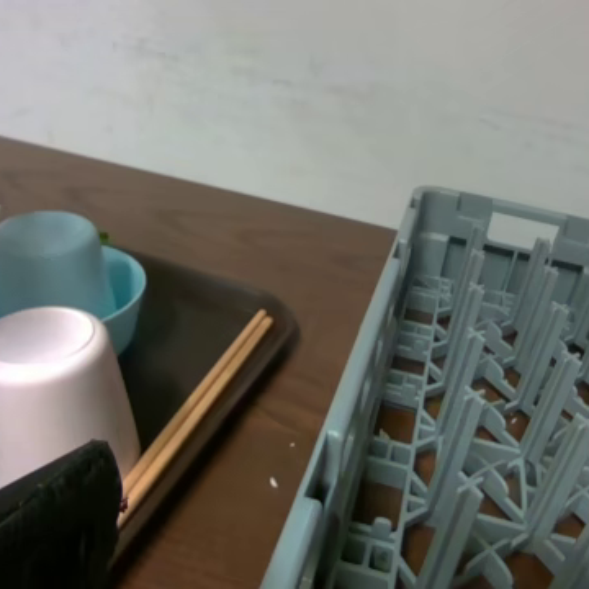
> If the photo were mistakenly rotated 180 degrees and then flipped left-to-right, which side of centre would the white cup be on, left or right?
Left
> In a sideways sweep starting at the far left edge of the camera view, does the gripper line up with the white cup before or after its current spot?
Before
